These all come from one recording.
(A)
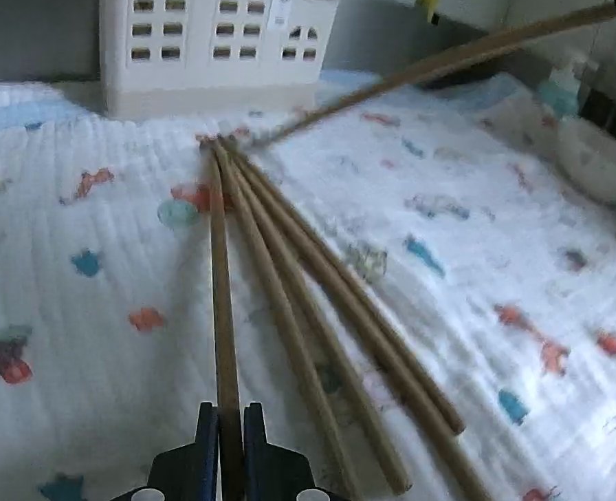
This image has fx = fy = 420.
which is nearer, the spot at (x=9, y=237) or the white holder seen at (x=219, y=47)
The spot at (x=9, y=237) is closer.
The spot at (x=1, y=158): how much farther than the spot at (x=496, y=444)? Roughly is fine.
77 mm more distance.
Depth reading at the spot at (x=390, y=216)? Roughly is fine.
Maybe 255 mm.
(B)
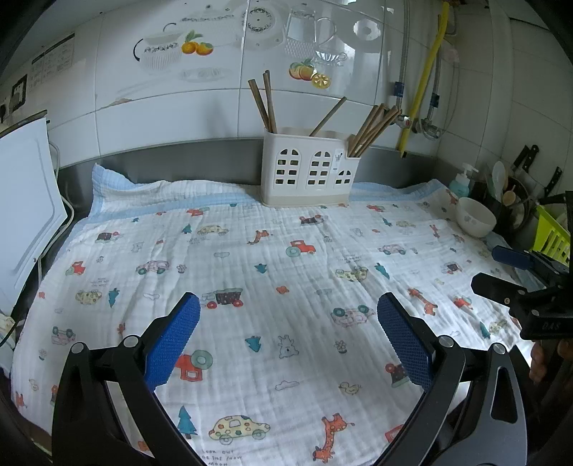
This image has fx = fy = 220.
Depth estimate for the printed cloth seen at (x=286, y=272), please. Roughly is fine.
Approximately 285 mm.
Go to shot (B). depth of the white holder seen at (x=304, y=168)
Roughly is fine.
That's 387 mm.
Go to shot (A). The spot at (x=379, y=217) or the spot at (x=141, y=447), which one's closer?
It looks like the spot at (x=141, y=447) is nearer.
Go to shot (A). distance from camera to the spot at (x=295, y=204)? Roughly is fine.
Depth: 241 mm.
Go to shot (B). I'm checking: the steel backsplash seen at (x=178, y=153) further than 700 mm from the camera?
No.
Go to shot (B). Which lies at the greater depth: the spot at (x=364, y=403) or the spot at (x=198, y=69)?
The spot at (x=198, y=69) sits farther back.
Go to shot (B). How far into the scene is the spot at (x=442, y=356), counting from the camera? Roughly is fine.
I'd say 54 mm.
